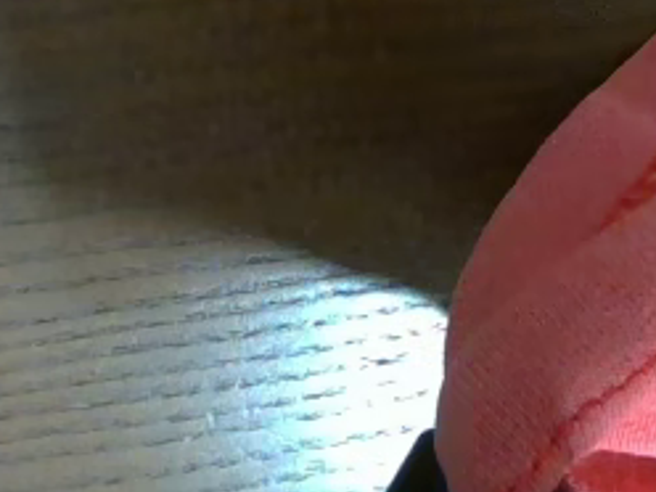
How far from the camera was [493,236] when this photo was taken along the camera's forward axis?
4.21 inches

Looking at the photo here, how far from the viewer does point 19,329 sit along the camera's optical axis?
11.6 centimetres

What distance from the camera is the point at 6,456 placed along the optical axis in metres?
0.12

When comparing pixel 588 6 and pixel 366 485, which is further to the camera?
pixel 366 485

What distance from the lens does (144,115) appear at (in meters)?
0.10

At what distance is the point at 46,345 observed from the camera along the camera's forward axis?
4.61 inches

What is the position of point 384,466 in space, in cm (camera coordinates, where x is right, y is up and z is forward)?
(0.9, -3.1, 12.6)

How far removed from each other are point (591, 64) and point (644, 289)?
0.03m

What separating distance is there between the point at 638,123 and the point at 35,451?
8.9 centimetres

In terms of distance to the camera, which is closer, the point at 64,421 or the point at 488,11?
the point at 488,11

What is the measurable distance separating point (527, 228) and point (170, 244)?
4.4cm

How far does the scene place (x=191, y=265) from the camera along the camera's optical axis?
0.368 feet

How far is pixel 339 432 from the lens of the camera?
0.12 meters

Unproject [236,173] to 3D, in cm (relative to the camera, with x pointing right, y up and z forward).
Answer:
(-1.0, 0.9, 10.7)

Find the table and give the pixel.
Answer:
[302,313]

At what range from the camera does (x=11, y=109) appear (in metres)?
0.10

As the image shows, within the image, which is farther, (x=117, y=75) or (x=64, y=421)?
(x=64, y=421)
